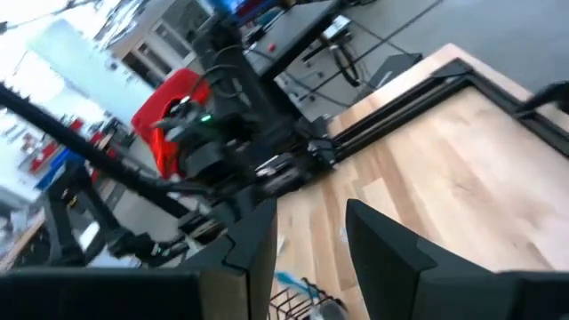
sensor-to-point (345, 191) distance: 0.60 m.
point (332, 297) rearward offset from point (163, 273): 0.43 m.
point (516, 27) depth estimate: 1.80 m.
closest between point (124, 84) and point (298, 113): Point (298, 113).
depth to point (394, 34): 2.74 m.
3D dist point (163, 273) to point (345, 191): 0.58 m.
